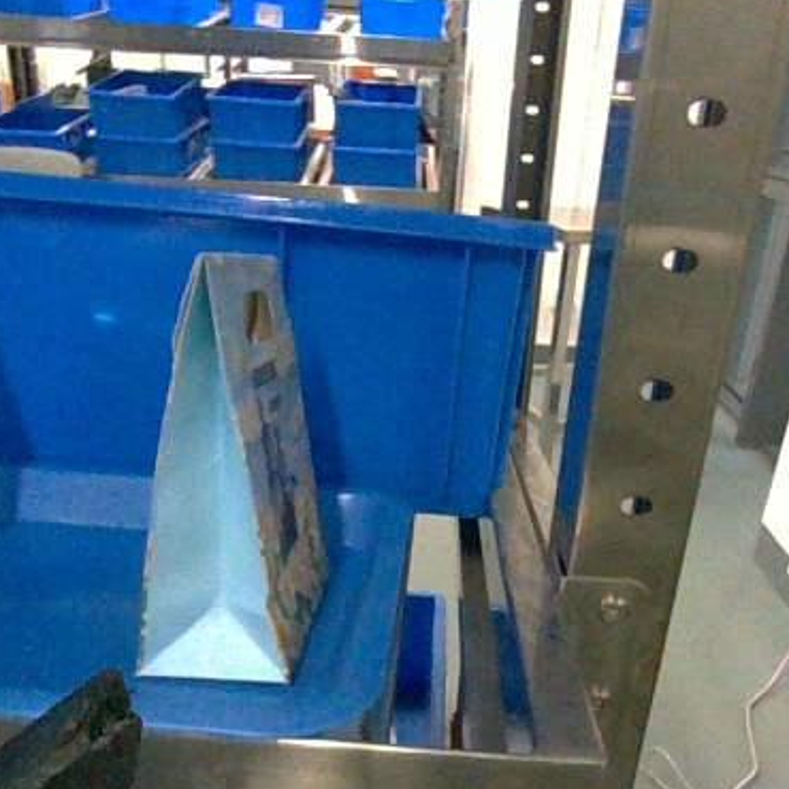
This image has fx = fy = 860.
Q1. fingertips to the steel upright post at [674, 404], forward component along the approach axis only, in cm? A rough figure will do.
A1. 25cm

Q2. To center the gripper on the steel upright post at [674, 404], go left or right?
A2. Right

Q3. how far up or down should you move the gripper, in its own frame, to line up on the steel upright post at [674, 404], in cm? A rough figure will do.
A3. 7cm down

